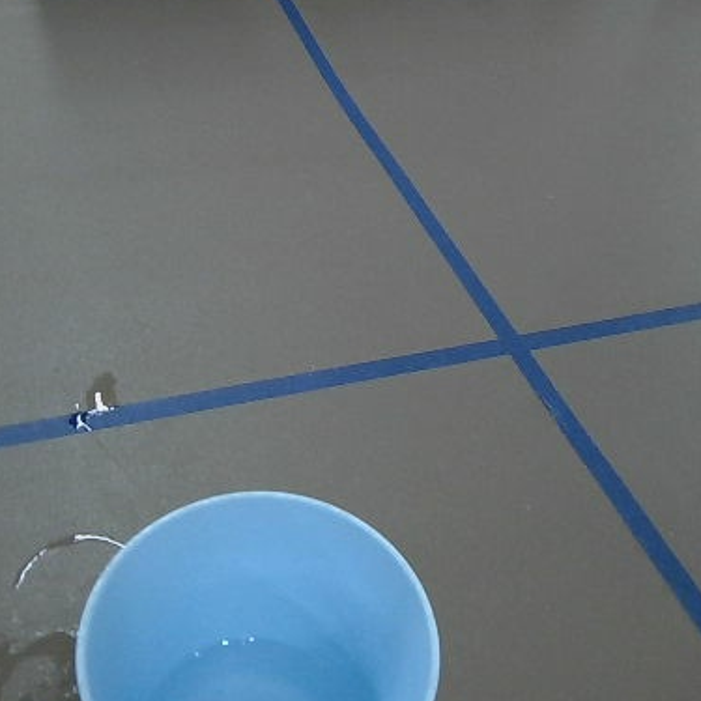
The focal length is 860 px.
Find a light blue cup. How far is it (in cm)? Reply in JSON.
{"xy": [257, 642], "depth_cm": 24.6}
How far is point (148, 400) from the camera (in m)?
0.34
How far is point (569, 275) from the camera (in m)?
0.42
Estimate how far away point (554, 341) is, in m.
0.39
